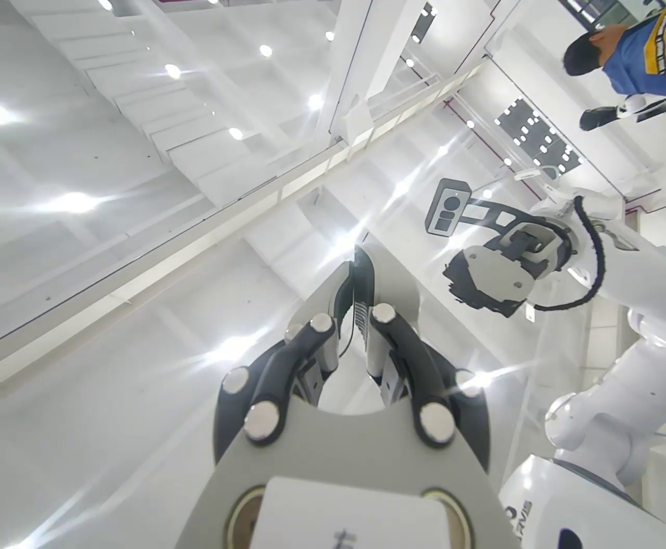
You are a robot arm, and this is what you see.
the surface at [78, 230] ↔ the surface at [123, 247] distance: 0.47 m
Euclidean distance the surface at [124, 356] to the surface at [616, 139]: 8.39 m
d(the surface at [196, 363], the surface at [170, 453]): 0.79 m
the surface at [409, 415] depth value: 0.06 m
